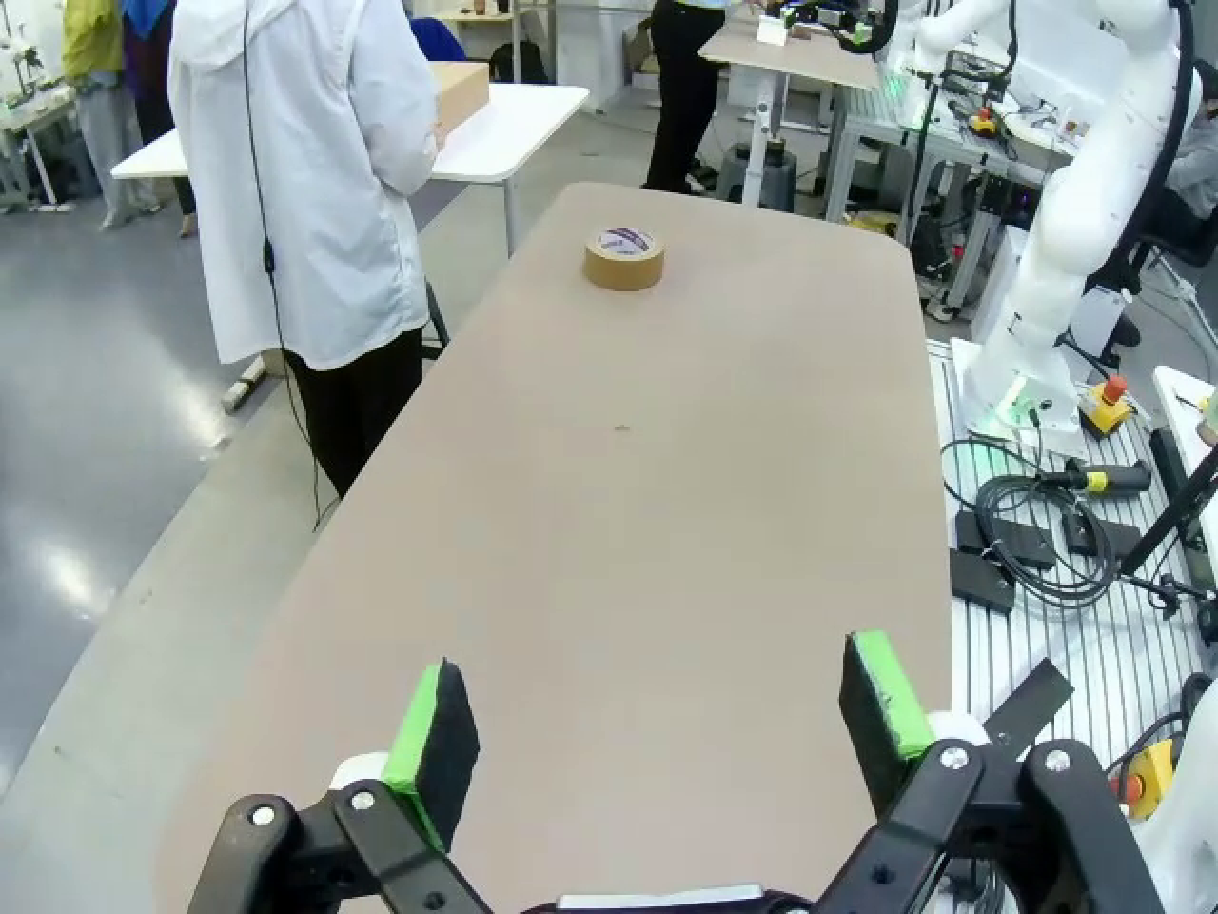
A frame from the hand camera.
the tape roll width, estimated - 105 mm
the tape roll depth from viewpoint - 884 mm
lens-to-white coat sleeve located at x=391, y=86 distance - 807 mm
